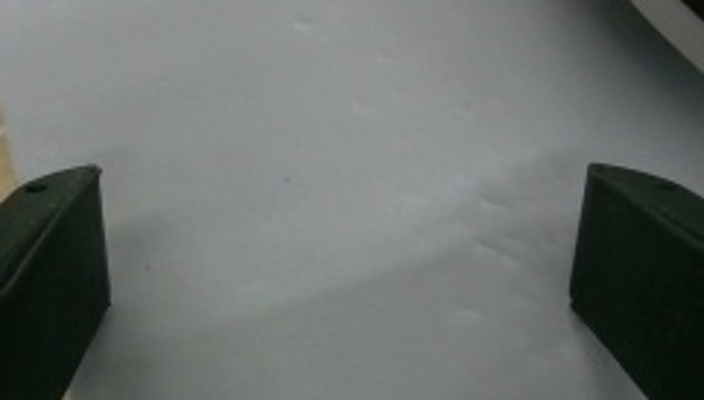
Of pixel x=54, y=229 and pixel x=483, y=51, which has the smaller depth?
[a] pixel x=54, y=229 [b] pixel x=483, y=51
a
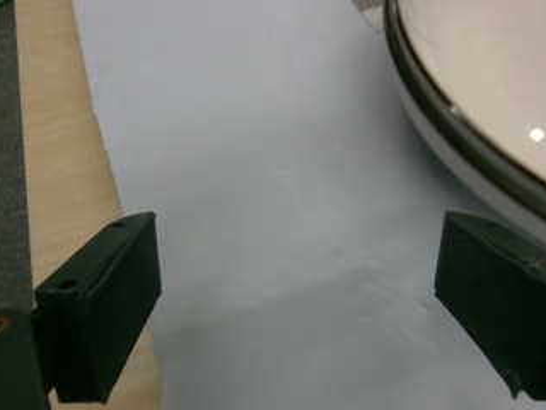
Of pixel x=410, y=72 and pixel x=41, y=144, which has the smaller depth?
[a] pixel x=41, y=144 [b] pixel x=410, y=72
b
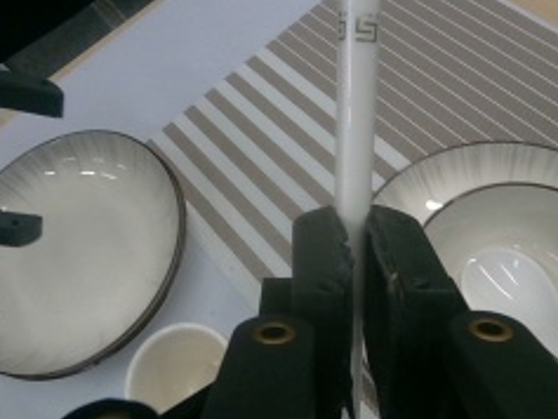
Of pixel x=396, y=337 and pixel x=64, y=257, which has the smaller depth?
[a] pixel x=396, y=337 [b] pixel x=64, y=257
a
